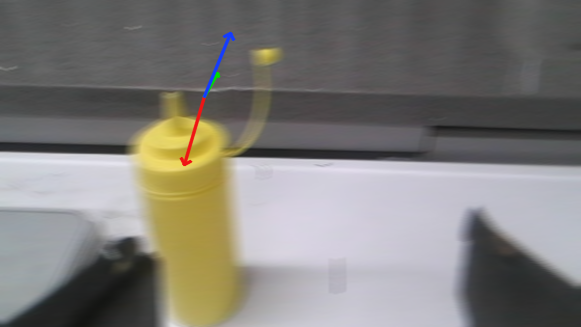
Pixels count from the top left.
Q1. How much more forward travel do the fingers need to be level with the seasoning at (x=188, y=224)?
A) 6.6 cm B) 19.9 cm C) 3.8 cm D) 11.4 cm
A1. B)

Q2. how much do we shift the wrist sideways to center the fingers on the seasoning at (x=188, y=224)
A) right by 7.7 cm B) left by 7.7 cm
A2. B)

